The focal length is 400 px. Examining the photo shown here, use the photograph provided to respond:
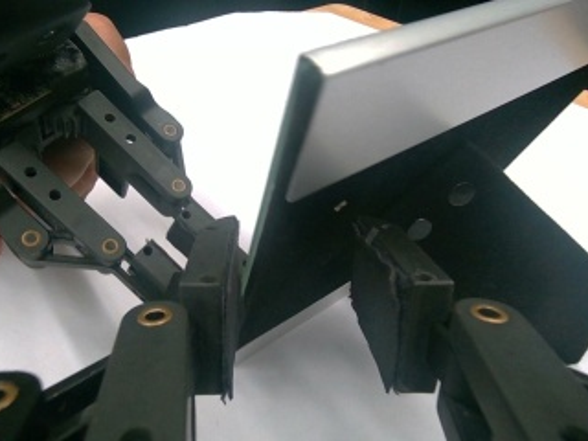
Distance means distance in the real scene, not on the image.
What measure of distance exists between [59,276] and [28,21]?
0.496ft

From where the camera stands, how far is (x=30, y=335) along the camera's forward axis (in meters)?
0.181

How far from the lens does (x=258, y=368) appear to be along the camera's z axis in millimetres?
181

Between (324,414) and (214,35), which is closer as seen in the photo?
(324,414)

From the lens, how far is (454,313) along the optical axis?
0.228 feet

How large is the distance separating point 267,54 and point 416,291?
1.326 feet

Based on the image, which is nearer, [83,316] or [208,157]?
[83,316]

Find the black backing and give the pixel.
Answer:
(515, 256)

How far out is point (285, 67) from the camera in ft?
1.334

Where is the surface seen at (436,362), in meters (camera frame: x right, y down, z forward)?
(0.025, 0.025, 0.073)

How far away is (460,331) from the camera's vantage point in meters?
0.066

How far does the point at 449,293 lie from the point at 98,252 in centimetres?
10.0

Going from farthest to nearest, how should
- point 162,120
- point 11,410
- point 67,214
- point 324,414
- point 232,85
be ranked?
1. point 232,85
2. point 324,414
3. point 162,120
4. point 67,214
5. point 11,410

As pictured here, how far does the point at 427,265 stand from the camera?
0.077m

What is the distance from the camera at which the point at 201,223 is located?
148mm

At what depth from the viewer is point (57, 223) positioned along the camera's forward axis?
0.398 ft

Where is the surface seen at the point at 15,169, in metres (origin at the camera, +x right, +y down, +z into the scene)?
(-0.086, -0.016, 0.116)

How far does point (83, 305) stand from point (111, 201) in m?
0.079
